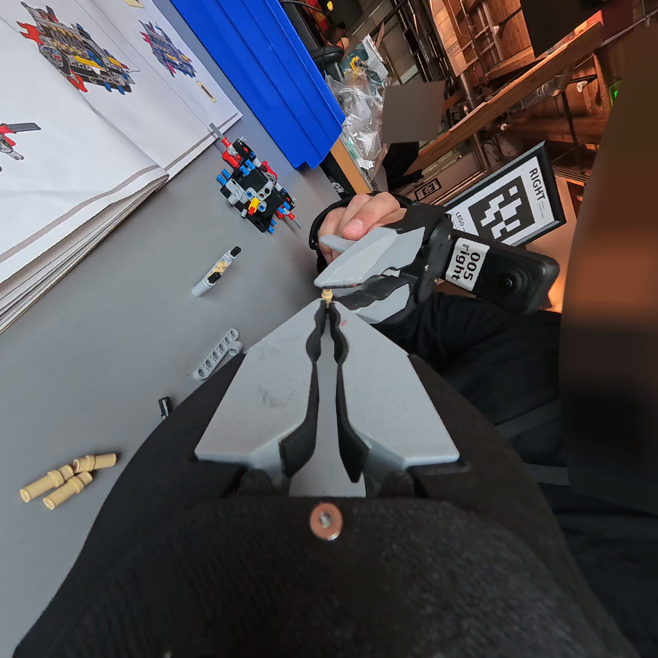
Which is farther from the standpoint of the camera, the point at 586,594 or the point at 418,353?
the point at 418,353

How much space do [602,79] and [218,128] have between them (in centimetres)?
473.6

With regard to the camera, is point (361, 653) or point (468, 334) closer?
point (361, 653)

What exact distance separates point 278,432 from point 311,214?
1.419ft

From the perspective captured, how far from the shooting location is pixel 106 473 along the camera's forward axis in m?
0.110

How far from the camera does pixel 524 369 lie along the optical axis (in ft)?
1.175

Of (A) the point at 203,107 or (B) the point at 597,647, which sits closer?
(B) the point at 597,647

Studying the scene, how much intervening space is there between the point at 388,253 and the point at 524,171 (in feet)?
2.850

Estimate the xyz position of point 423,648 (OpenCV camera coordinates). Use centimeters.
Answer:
(1.3, 4.3, 3.7)

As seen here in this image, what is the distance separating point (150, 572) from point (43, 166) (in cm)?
17.4

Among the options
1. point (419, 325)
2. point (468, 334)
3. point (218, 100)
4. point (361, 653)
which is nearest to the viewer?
point (361, 653)

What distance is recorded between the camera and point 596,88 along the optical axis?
11.479 feet

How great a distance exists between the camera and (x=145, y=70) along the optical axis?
0.787ft

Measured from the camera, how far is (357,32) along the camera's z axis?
5.000 metres

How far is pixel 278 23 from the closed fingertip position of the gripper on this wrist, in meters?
0.439

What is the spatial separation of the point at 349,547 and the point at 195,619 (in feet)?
0.079

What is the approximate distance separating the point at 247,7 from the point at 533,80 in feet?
13.390

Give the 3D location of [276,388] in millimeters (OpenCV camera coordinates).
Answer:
(-16, 18, 82)

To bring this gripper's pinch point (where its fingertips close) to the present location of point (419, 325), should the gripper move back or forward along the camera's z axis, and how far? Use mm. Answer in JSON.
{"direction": "forward", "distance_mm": 341}

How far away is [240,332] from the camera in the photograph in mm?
204

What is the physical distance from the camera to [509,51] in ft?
14.611

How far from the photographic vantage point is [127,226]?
0.165 metres

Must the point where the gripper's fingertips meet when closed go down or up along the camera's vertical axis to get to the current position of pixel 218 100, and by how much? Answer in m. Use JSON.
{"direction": "up", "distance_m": 0.264}

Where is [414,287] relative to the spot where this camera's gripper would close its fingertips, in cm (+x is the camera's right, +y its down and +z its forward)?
(7.2, -1.9, 7.7)

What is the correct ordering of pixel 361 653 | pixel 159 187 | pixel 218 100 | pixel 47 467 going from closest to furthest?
pixel 361 653 < pixel 47 467 < pixel 159 187 < pixel 218 100

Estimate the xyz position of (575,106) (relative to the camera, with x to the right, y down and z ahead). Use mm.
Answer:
(3462, -3116, 3871)

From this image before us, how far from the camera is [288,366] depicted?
0.295 ft
